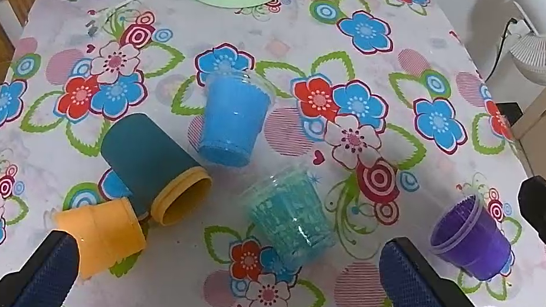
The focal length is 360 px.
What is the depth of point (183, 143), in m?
0.400
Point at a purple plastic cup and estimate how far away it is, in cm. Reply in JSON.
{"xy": [467, 236], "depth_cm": 27.3}
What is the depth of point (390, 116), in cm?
41.5
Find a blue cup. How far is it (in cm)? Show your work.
Location: (234, 114)
Edges: (226, 166), (242, 74)
Apparent size = sqrt((242 - 226)**2 + (166 - 74)**2) = 93 px
Actual size ~ 9.4 cm
Depth = focal length * actual size / apparent size = 360 * 9.4 / 93 = 36.4 cm
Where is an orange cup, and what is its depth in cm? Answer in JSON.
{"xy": [106, 231], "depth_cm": 29.4}
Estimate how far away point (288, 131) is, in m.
0.406
